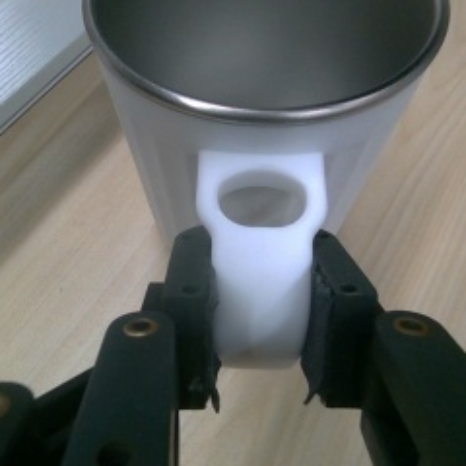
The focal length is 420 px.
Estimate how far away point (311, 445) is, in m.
0.149
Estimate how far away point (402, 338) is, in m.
0.067
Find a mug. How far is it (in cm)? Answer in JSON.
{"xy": [237, 140], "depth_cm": 9.4}
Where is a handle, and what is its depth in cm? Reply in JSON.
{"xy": [261, 249], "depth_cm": 8.6}
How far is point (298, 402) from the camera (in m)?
0.155
